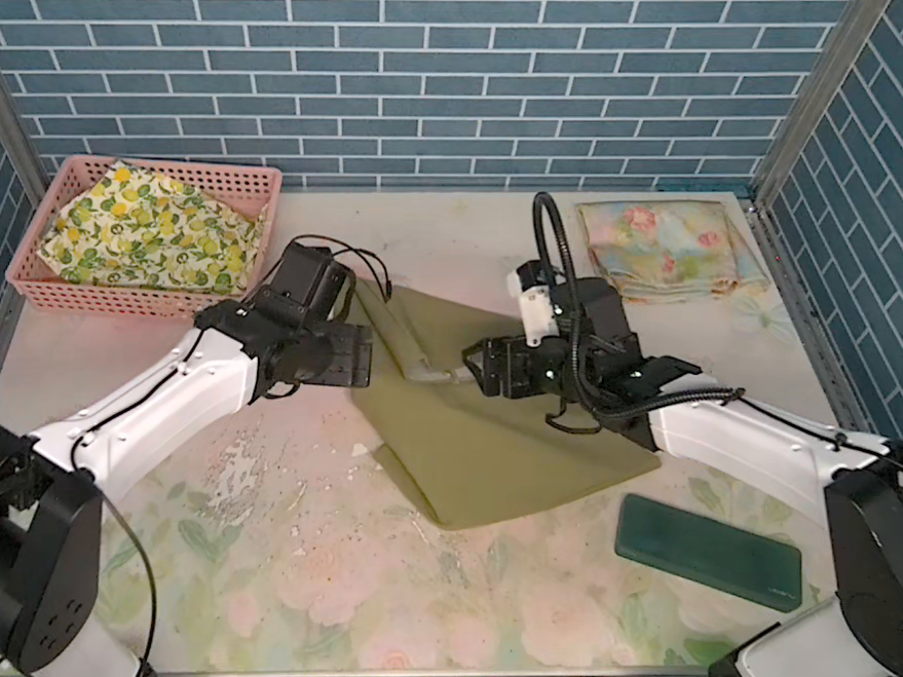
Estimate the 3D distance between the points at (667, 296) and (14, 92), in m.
1.006
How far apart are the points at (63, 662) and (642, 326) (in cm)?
83.4
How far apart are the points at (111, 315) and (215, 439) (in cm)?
24.5
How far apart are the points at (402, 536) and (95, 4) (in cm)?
79.2
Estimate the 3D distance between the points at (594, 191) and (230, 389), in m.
0.840
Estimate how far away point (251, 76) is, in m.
1.115
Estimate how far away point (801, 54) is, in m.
1.081
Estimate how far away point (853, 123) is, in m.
1.061
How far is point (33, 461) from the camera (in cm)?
47.4
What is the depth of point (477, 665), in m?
0.798
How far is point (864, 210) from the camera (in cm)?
102.9
